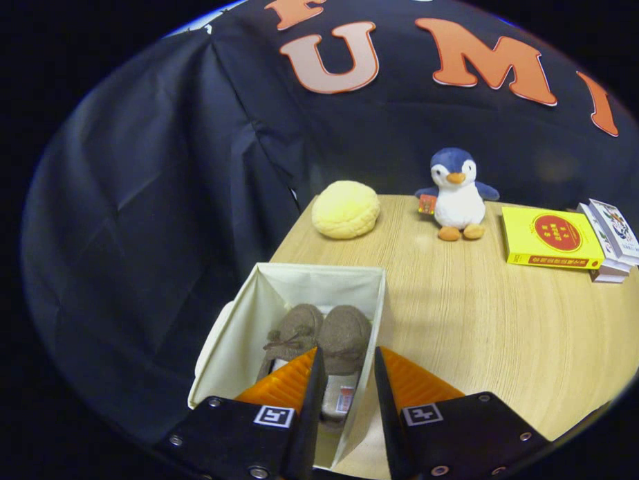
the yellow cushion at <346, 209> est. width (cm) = 16
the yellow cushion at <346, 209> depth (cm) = 48
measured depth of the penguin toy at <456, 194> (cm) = 42
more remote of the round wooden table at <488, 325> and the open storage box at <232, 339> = round wooden table
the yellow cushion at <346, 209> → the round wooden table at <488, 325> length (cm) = 39
